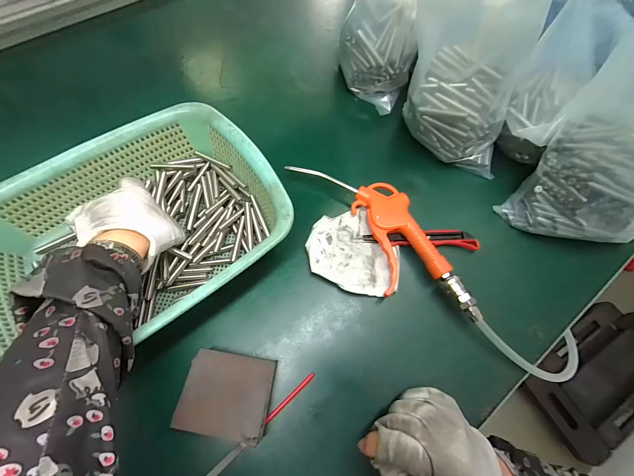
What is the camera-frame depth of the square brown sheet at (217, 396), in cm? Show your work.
Edges: (183, 386), (269, 405)
Physical span across the view: about 8.6 cm
Span in the image = sqrt((269 - 183)^2 + (405 - 386)^2) = 88 px
Focal length: about 280 px
Distance = focal length * physical span / span in the image = 280 * 8.6 / 88 = 27.4 cm
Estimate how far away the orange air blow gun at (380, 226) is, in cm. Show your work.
Edges: (292, 166), (392, 294)
Physical span across the view: about 20.1 cm
Span in the image = sqrt((392 - 292)^2 + (294 - 166)^2) = 162 px
Distance = focal length * physical span / span in the image = 280 * 20.1 / 162 = 34.7 cm
